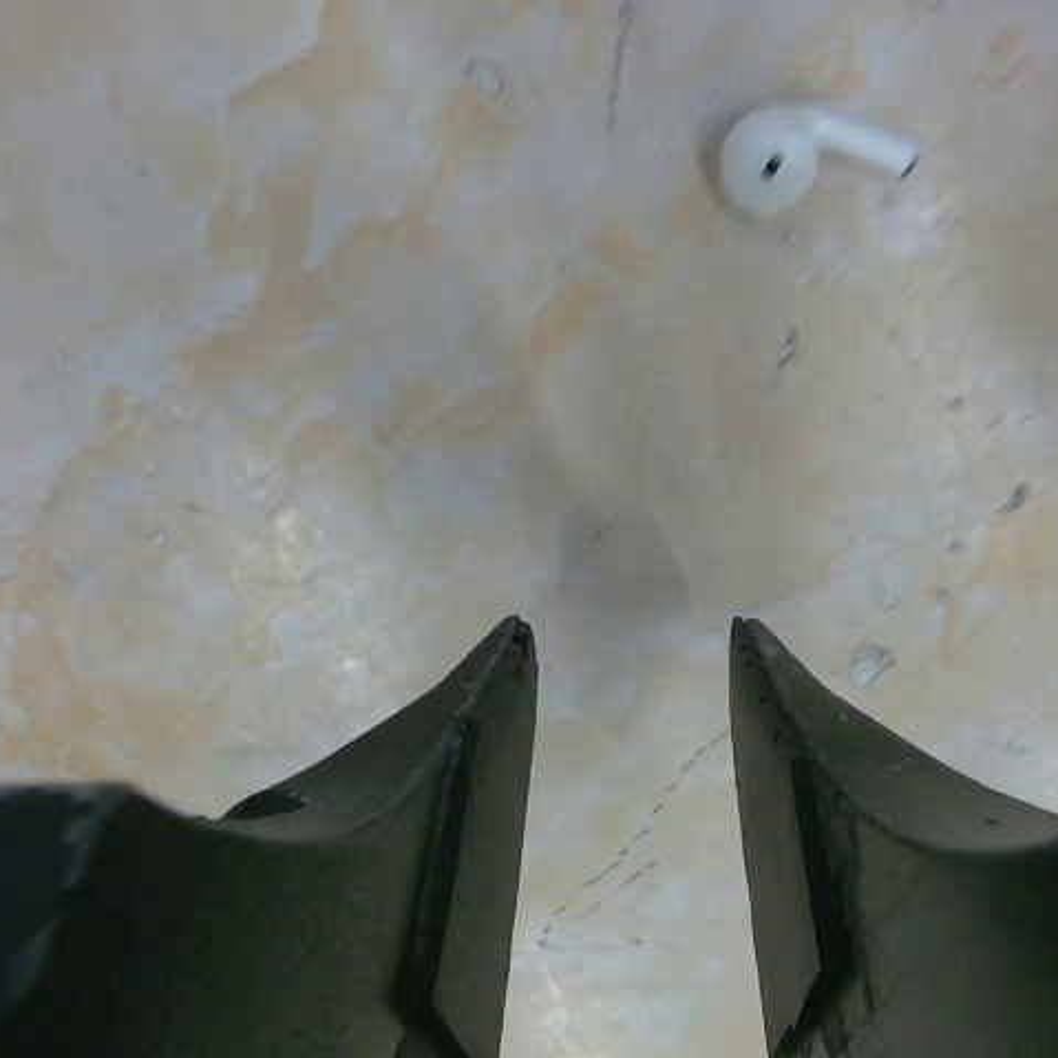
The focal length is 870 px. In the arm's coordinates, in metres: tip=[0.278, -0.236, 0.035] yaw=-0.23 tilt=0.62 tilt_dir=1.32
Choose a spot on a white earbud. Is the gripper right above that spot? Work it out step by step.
White earbud: pixel (774, 149)
Spot straight below the gripper: (634, 602)
Offset right in the picture ≈ 0.024 m
Offset up in the picture ≈ 0.082 m
Picture right, in the arm's axes = (cos(yaw), sin(yaw)) = (cos(-0.23), sin(-0.23)) = (0.974, -0.228)
Picture up, in the arm's axes = (-sin(yaw), cos(yaw)) = (0.228, 0.974)
Move = offset right · picture right + offset up · picture up = 0.024 · (0.974, -0.228) + 0.082 · (0.228, 0.974) = (0.042, 0.074) m
Target = tip + move = (0.278, -0.236) + (0.042, 0.074) = (0.320, -0.162) m
Length of the move = √(0.042² + 0.074²) = 0.085 m
Lined up (within 0.02 m)? 0.085 ≥ 0.02, so no
